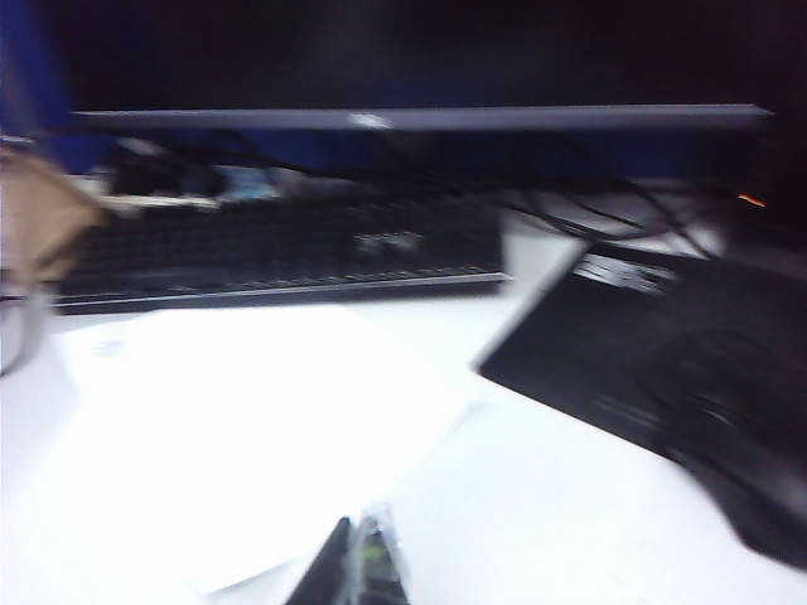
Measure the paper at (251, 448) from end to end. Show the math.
Actual size ~ 27.9 cm
Opposite edges: (53, 455), (435, 442)
Size in pixels = sqrt((435 - 53)**2 + (455 - 442)**2) = 382 px
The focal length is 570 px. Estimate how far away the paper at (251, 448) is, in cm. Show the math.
Distance from the camera = focal length * actual size / size in pixels = 570 * 27.9 / 382 = 41.6 cm
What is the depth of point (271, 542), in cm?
35.1
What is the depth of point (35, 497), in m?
0.393
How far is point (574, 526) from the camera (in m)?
0.340
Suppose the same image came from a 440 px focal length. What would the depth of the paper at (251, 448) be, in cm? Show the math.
Distance from the camera = focal length * actual size / size in pixels = 440 * 27.9 / 382 = 32.1 cm
